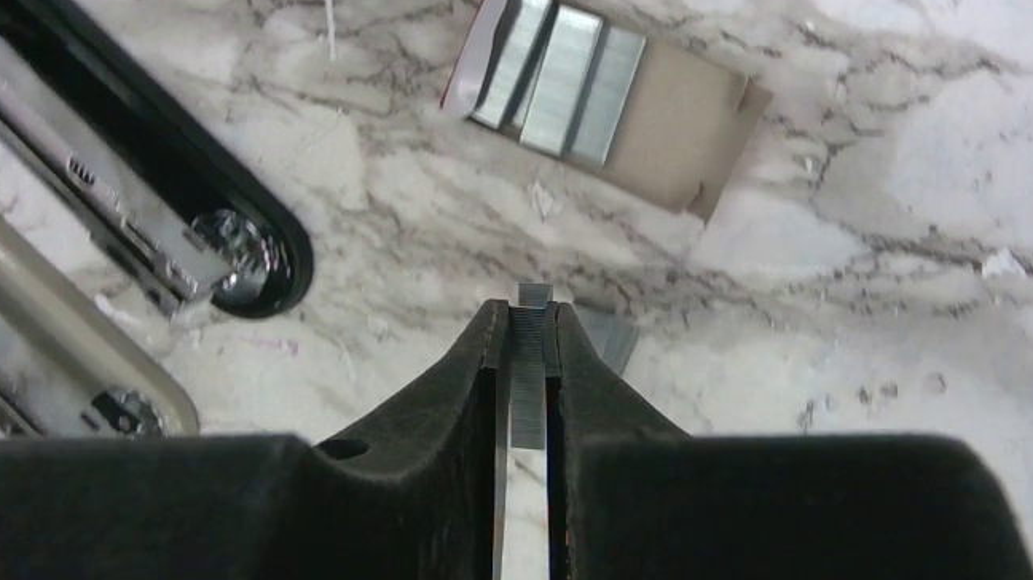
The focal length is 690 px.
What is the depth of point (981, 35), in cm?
16.6
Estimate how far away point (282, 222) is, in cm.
20.9
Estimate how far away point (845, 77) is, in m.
0.175
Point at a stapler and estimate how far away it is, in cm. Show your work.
Position in the image: (188, 223)
Endpoints: (31, 166), (135, 62)
Apparent size = √((135 − 31)² + (166 − 62)²) = 147 px
Real size ≈ 4.1 cm
Depth = focal length × real size ÷ apparent size = 690 × 4.1 ÷ 147 = 19.2 cm
